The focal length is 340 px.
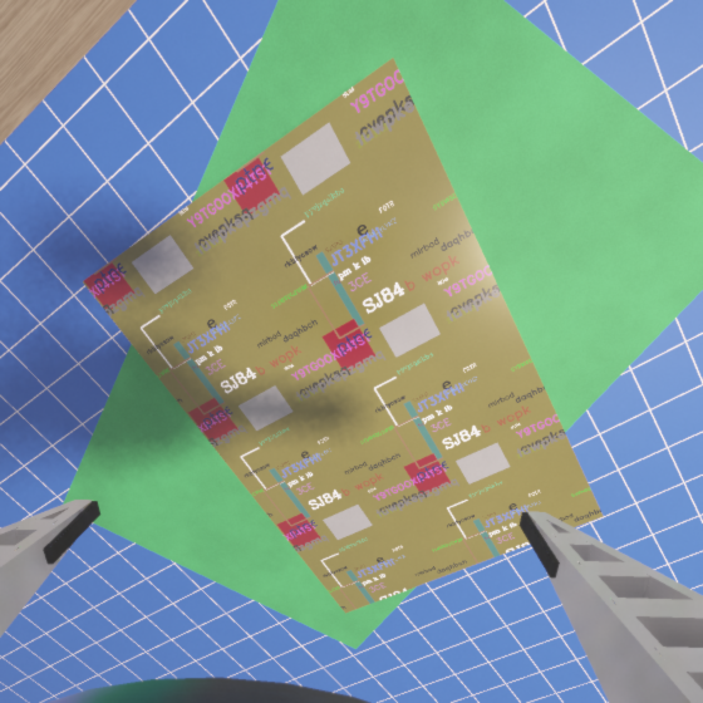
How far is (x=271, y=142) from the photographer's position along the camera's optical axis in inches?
6.09

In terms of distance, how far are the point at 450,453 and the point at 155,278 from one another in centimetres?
17.0

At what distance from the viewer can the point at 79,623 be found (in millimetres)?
262

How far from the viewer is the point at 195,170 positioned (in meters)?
0.160

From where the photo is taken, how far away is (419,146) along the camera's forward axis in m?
0.135

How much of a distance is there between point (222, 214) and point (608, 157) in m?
0.173

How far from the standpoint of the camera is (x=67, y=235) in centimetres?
17.2

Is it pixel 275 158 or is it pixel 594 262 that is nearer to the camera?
pixel 275 158

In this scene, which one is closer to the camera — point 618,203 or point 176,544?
point 618,203

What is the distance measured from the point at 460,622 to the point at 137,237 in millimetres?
323

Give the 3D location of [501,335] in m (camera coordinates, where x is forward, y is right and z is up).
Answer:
(0.157, 0.070, 0.007)

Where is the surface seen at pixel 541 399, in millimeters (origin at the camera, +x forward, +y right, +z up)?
(166, 94, -24)

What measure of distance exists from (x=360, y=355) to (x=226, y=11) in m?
0.157

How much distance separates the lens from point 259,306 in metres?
0.158

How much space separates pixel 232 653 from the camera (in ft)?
0.867

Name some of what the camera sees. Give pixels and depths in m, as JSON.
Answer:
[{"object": "book", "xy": [352, 352], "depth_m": 0.163}]

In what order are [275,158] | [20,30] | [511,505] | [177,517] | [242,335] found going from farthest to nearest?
[20,30]
[177,517]
[511,505]
[242,335]
[275,158]

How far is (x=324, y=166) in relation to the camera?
0.139m
